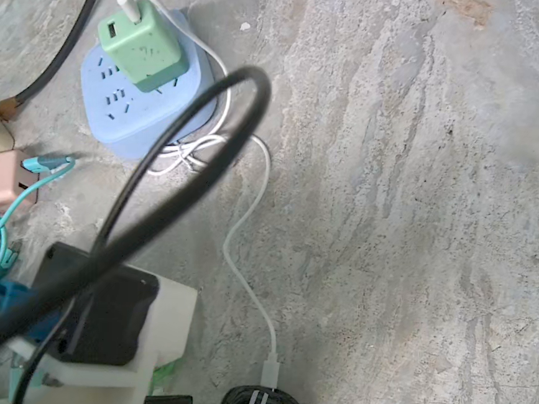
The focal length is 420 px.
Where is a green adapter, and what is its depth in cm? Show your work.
Pixel: (142, 46)
Endpoints: (114, 62), (173, 30)
Size in the image = sqrt((173 - 114)^2 + (62 - 30)^2) = 67 px
True size: about 4.6 cm
Depth = focal length * true size / size in the image = 420 * 4.6 / 67 = 28.8 cm
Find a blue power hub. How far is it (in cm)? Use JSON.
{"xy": [129, 115], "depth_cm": 31.7}
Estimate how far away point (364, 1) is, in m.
0.33
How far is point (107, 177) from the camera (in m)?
0.35
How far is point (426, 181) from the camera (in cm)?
28.7
